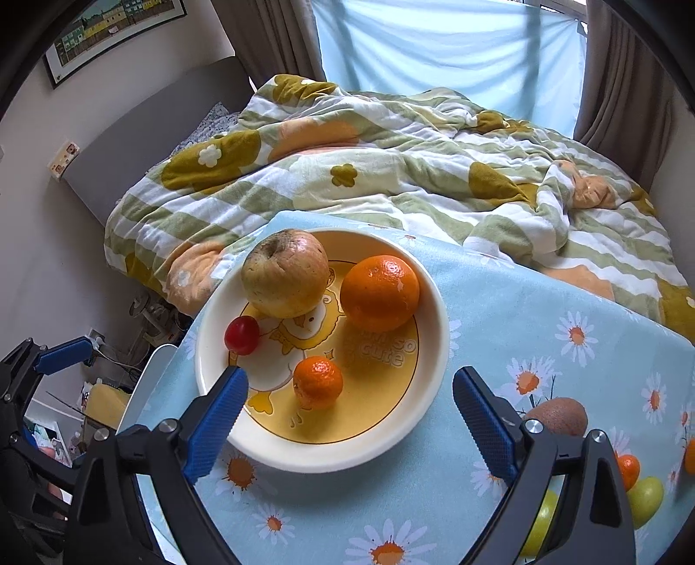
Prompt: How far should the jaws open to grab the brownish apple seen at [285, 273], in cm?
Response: 6.7 cm

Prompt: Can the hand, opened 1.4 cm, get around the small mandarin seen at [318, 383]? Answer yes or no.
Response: No

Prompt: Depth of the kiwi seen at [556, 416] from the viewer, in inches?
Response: 4.9 in

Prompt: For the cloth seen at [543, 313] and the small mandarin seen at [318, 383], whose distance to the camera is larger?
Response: The cloth

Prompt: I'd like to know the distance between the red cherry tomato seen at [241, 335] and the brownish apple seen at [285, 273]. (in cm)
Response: 6.8 cm

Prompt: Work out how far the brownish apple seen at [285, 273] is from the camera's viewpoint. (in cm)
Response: 17.9 cm

